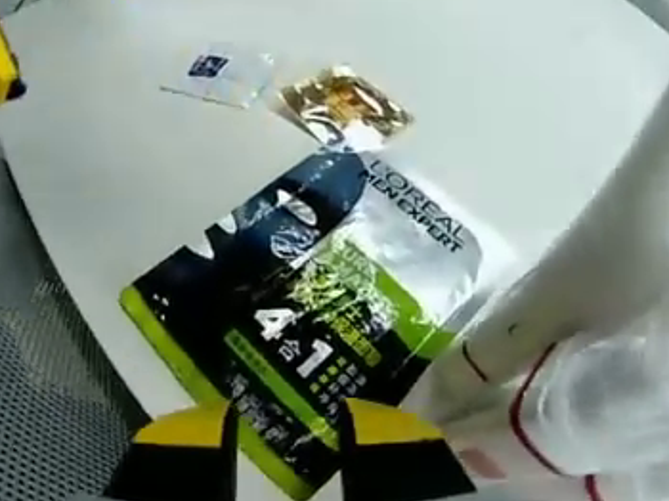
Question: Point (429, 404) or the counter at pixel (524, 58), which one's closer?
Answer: point (429, 404)

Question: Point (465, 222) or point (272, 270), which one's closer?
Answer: point (272, 270)

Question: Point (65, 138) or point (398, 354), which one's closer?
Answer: point (398, 354)

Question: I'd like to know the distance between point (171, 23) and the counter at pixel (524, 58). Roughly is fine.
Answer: 0.32 metres

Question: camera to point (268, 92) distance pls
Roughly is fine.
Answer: 0.24 metres

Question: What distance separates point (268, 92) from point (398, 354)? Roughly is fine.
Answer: 0.17 metres

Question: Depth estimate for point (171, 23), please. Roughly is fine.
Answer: 0.27 metres

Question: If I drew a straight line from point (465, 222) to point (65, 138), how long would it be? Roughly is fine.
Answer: 0.24 metres

